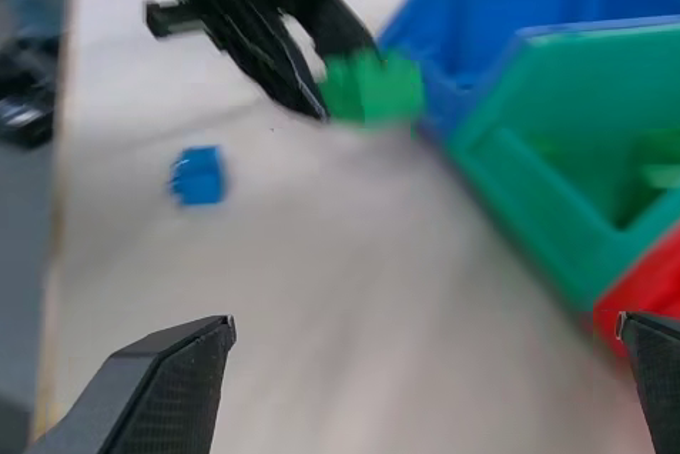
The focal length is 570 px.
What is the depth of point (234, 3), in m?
0.234
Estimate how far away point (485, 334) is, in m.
0.232
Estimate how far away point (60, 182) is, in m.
0.292
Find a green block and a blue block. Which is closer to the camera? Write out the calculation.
Green block: pixel (371, 89), depth: about 22.7 cm
Blue block: pixel (200, 174), depth: about 27.8 cm
Compare the depths: 22.7 < 27.8
Closer: green block
